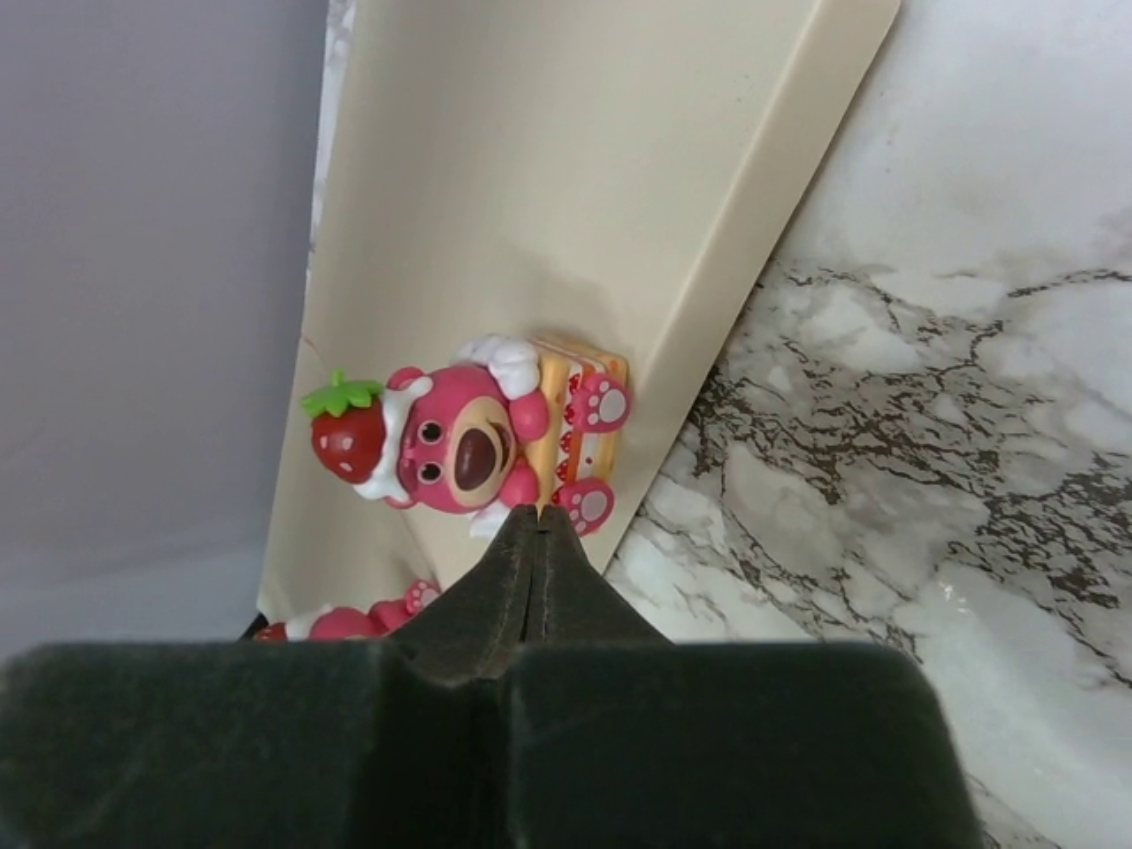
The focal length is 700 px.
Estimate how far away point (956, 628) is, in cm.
14.3
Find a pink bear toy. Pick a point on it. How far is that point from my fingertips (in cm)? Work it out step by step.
Where the fingertips would meet: pixel (542, 520), depth ≈ 14.9 cm
Pink bear toy: pixel (469, 443), depth ≈ 15.8 cm
Ahead = object depth − fingertip depth = 15.8 − 14.9 = 0.9 cm
Right of the fingertips ≈ -1.7 cm
Down from the fingertips ≈ -1.6 cm
Total distance = √(ahead² + right² + down²) = √(0.9² + (-1.7)² + (-1.6)²) = 2.5 cm
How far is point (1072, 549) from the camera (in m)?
0.126
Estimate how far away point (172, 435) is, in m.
0.482
